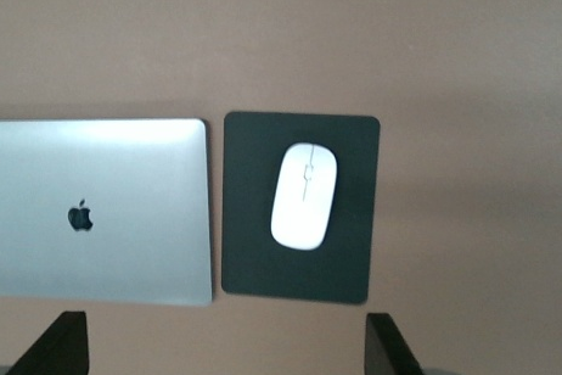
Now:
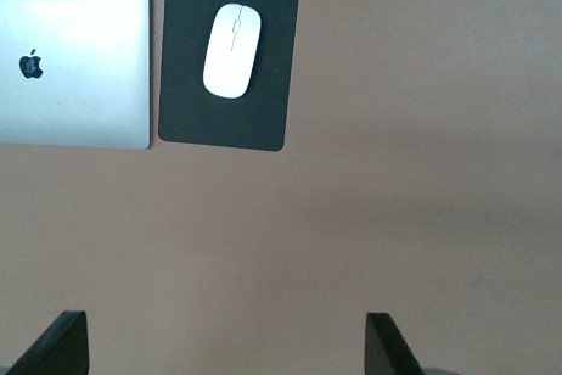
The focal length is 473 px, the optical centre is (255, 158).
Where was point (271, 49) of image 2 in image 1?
[350, 191]
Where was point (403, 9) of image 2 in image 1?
[510, 138]
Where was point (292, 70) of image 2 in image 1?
[375, 213]
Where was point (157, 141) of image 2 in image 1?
[221, 295]
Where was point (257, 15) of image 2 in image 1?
[331, 156]
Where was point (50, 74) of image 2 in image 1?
[100, 226]
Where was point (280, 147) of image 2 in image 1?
[364, 300]
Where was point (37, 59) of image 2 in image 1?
[86, 210]
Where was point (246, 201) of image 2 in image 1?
[326, 361]
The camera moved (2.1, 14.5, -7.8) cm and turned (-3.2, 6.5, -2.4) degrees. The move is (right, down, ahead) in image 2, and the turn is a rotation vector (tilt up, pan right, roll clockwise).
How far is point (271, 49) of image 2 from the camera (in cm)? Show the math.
Match in image 1: (350, 191)
Lens distortion: small
With the camera's turn undone = (350, 191) rotated by (3.2, -6.5, 2.4) degrees = (294, 167)
Disparity in y = 167 - 49 = 118 px
Pixels from centre = 167 - 158 = 9 px
Depth = (focal length * move down - pixels from centre * move ahead) / disparity = (473 * 14.5 - 9 * (-7.8)) / 118 = (6858.5 - (-70.2)) / 118 = 6928.7 / 118 = 58.7 cm
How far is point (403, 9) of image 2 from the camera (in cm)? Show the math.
Match in image 1: (510, 138)
Lens distortion: small
With the camera's turn undone = (510, 138) rotated by (3.2, -6.5, 2.4) degrees = (446, 122)
Disparity in y = 122 - 9 = 113 px
Pixels from centre = 122 - 158 = -36 px
Depth = (focal length * move down - pixels from centre * move ahead) / disparity = (473 * 14.5 - (-36) * (-7.8)) / 113 = (6858.5 - 280.8) / 113 = 6577.7 / 113 = 58.2 cm
